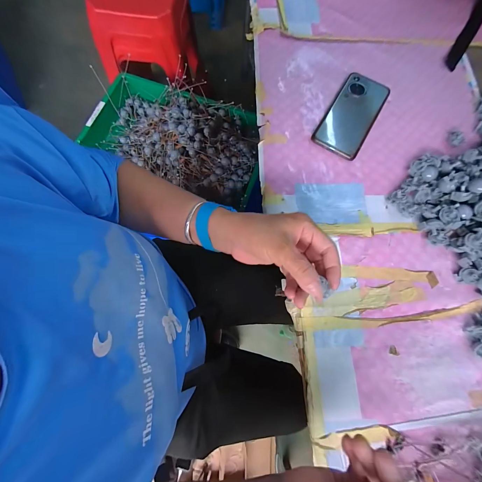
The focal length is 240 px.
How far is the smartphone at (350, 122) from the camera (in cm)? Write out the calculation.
Opposite edges: (370, 78), (331, 151)
True size parallel to the image plane ≈ 14.0 cm
Size in the image = √((370 - 331)² + (151 - 78)²) = 83 px
Distance from the camera = focal length · true size / size in the image = 240 · 14.0 / 83 = 40.5 cm
